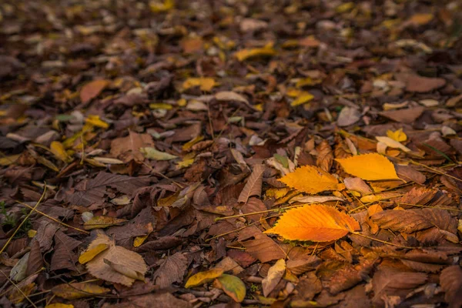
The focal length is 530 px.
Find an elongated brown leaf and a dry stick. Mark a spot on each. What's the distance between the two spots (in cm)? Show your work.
Elongated brown leaf: pixel (252, 184), depth ≈ 49.5 cm
Dry stick: pixel (54, 219), depth ≈ 48.0 cm
Gap across the image ≈ 18.2 cm
Depth gap = 49.5 − 48.0 = 1.5 cm
Distance = √(gap across the image² + depth gap²) = √(18.2² + 1.5²) = 18.3 cm
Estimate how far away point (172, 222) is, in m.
0.470
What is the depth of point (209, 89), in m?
0.651
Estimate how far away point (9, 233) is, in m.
0.468
